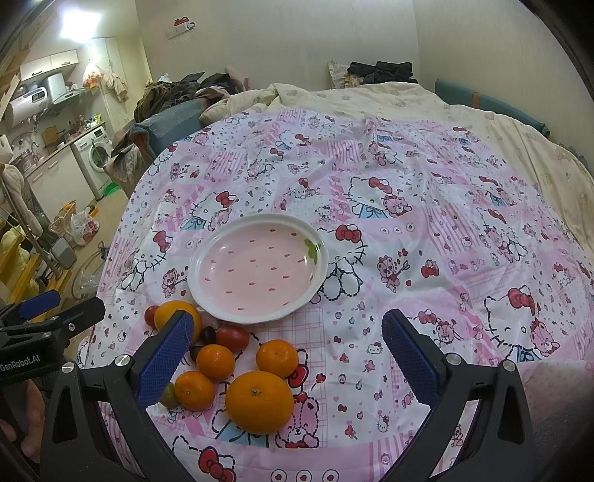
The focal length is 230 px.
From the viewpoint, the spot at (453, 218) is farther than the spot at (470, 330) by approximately 11.7 cm.
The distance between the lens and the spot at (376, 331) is 23.0 cm.
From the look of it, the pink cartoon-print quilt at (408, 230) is 32.3 cm from the camera.
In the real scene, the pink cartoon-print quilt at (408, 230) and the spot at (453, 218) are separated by 9.7 cm, point to point.
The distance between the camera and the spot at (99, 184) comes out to 195.9 cm.
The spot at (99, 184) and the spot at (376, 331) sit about 303.6 cm from each other.
